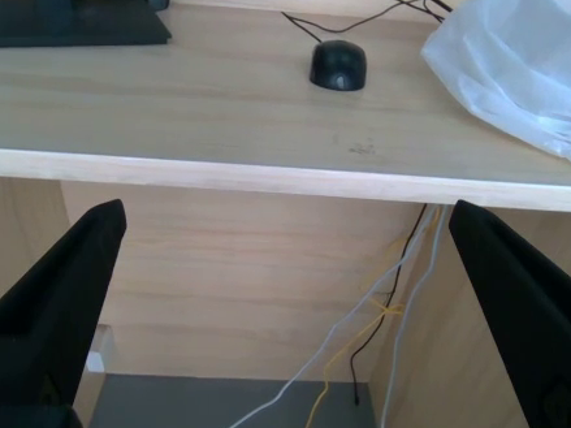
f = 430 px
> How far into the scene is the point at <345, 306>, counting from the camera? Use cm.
101.6 cm.
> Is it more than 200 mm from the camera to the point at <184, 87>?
Yes.
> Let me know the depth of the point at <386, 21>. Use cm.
62.2 cm.
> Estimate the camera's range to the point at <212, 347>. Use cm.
109.3 cm.
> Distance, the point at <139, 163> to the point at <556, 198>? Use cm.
25.0 cm.
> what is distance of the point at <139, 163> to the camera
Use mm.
227 mm.
